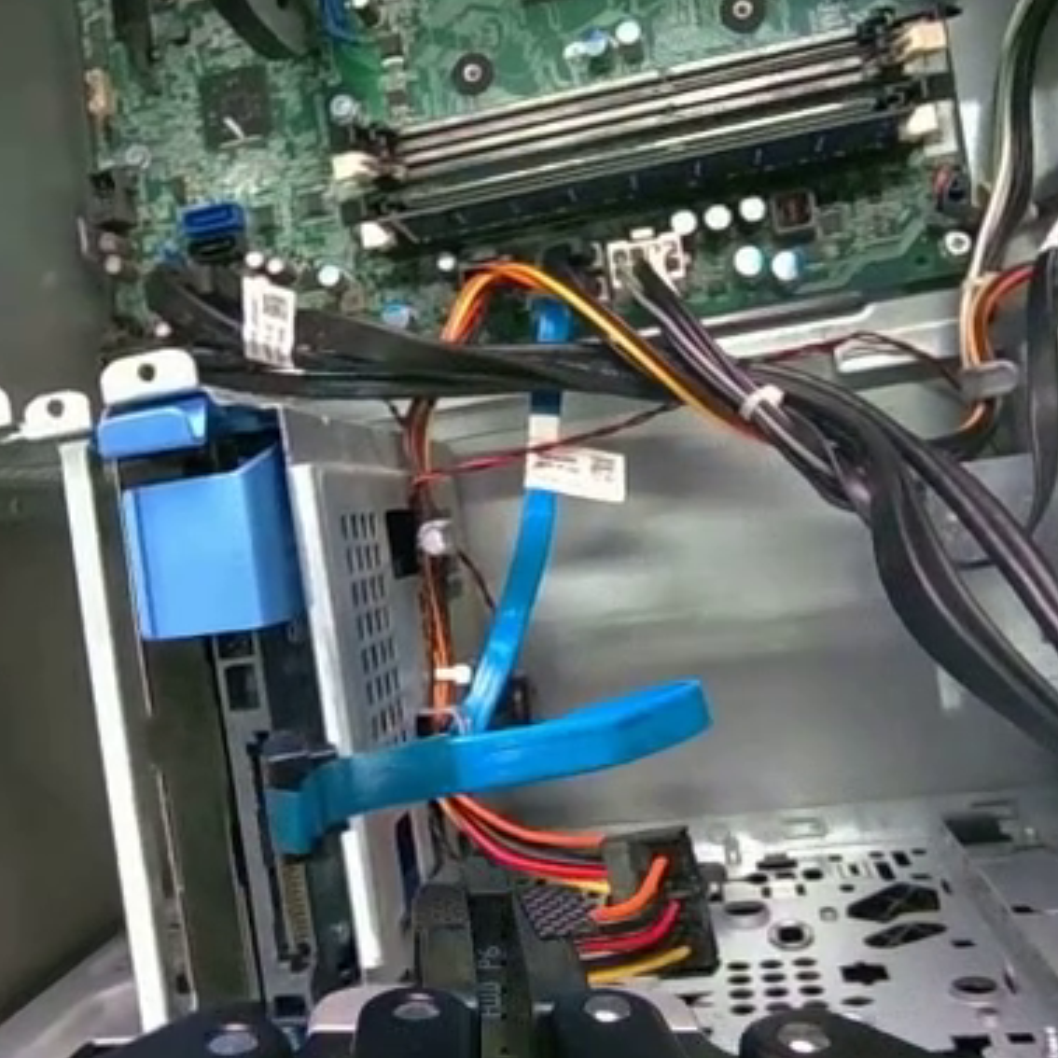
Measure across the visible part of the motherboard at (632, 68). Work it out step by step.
Real size ≈ 24.6 cm
Edges: (84, 80), (946, 62)
Apparent size = √((946 − 84)² + (80 − 62)²) = 862 px
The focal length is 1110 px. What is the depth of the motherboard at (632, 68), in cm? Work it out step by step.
Depth = focal length × real size ÷ apparent size = 1110 × 24.6 ÷ 862 = 31.7 cm
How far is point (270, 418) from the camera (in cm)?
20.4
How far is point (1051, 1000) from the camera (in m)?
0.202
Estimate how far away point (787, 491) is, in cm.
31.8
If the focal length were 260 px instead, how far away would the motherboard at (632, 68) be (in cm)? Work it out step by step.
Depth = focal length × real size ÷ apparent size = 260 × 24.6 ÷ 862 = 7.4 cm
